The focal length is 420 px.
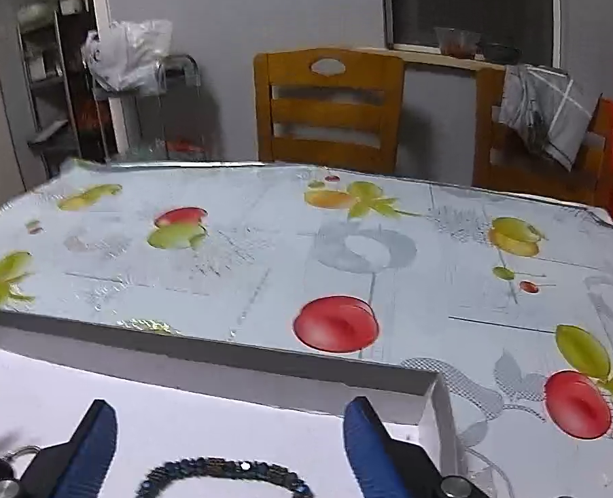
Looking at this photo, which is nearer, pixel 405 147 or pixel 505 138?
pixel 505 138

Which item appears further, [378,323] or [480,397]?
[378,323]

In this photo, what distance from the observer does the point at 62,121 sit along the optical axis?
217.3 cm

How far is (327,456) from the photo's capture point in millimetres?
173

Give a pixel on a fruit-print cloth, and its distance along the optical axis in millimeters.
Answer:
(368,266), 329 millimeters

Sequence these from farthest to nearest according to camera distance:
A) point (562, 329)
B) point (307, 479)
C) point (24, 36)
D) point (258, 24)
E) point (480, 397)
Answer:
1. point (24, 36)
2. point (258, 24)
3. point (562, 329)
4. point (480, 397)
5. point (307, 479)

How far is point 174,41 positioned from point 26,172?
5.218 ft

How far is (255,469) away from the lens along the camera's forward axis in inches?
6.42

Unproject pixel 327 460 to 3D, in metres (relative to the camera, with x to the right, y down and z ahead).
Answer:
(0.013, 0.093, 0.171)

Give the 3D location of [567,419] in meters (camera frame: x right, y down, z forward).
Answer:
(0.156, 0.088, 0.193)

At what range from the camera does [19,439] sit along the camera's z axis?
0.164m

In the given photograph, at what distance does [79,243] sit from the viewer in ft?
1.199

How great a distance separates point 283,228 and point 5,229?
1.100ft

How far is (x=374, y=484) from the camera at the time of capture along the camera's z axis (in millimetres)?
89

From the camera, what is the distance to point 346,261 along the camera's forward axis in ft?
1.101

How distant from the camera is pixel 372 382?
0.180 meters

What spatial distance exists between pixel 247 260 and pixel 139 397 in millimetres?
158

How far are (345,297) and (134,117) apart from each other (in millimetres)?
1352

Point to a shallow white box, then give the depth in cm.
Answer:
(203, 359), 19.2 cm
